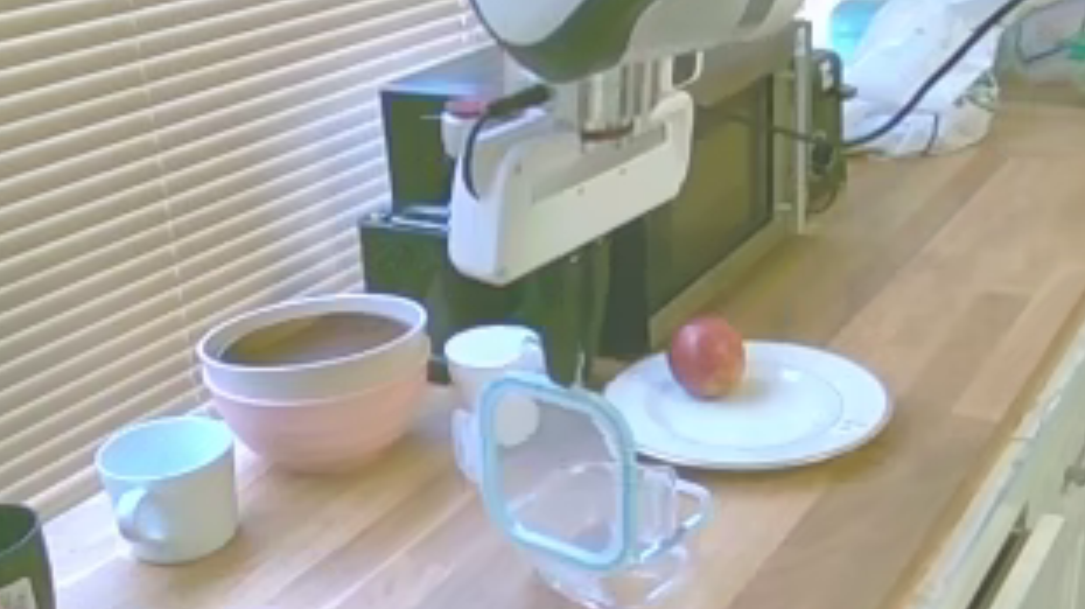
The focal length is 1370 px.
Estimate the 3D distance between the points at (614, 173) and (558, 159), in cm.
6.2
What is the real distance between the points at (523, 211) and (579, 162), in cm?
5.6
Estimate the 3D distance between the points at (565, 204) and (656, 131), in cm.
9.9
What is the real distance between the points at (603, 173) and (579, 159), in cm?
2.6
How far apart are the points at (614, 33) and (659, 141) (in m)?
0.25
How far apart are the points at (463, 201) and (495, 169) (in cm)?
2.6
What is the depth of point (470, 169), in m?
0.71
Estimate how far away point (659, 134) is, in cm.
83.4
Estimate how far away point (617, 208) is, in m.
0.81
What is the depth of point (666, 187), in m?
0.86
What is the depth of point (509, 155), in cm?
71.4
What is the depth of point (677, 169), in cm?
85.9
